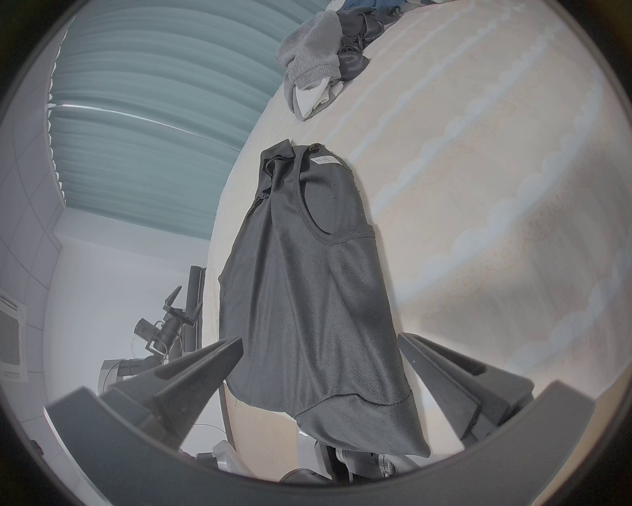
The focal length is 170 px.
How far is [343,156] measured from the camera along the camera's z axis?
192mm

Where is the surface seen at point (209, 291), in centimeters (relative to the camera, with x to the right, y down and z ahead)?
(-55.2, 20.2, 79.1)

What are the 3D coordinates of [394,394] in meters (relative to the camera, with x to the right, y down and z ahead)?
(0.051, 0.092, 0.085)

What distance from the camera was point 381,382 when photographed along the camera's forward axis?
0.312 feet

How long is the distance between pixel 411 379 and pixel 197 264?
279.3 centimetres

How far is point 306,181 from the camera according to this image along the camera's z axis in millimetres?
221

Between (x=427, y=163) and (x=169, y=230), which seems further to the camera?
(x=169, y=230)

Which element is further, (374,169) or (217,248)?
(217,248)

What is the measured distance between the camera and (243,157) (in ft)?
2.93

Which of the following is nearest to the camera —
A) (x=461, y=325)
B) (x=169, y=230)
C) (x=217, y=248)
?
(x=461, y=325)

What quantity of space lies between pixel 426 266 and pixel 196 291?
2.62 metres

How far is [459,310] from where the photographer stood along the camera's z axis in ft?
0.27

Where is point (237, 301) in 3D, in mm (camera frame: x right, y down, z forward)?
(-180, 113, 366)

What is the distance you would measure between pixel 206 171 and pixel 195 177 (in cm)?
17.0

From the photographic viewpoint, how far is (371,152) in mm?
159

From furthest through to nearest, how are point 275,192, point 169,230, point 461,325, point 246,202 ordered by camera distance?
point 169,230
point 246,202
point 275,192
point 461,325

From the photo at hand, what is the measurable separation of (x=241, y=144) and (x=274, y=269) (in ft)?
5.31

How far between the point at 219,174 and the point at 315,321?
6.340 ft

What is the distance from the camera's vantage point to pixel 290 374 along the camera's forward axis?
0.18 meters

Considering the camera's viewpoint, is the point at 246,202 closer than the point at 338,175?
No

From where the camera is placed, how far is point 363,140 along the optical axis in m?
0.17

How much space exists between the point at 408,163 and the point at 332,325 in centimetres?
15.7

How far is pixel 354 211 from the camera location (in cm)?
15.0
